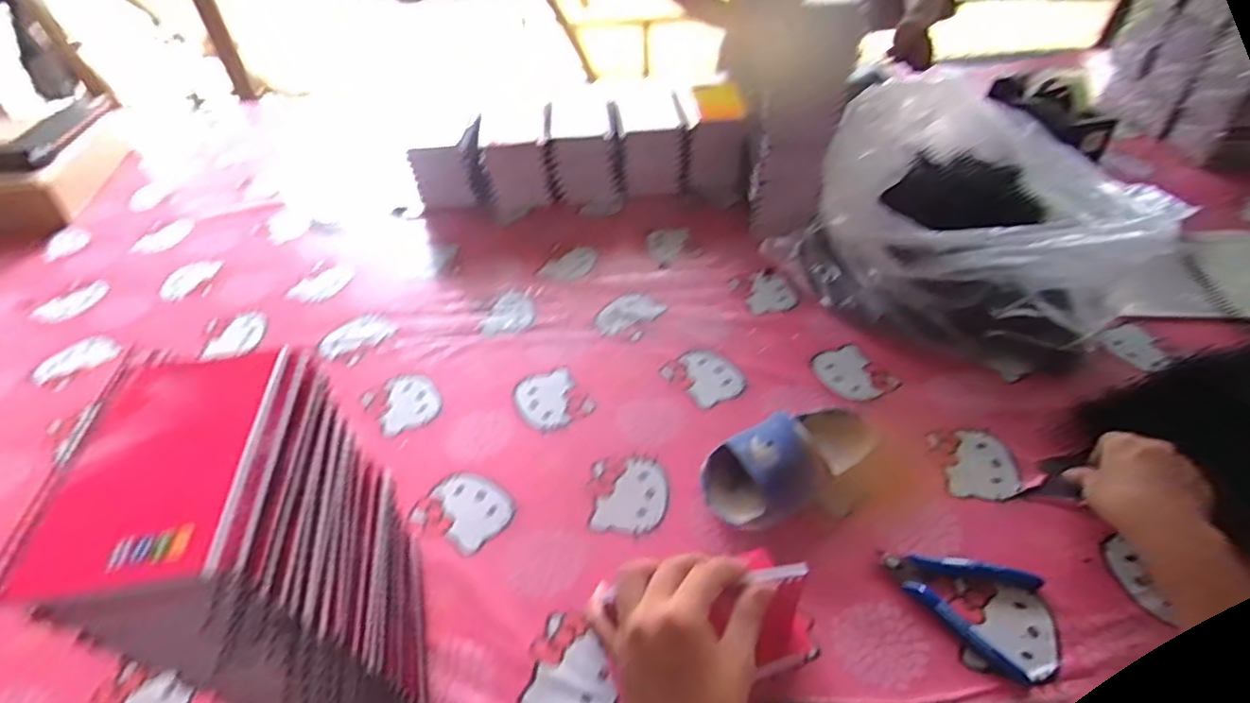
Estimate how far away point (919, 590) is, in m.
0.467
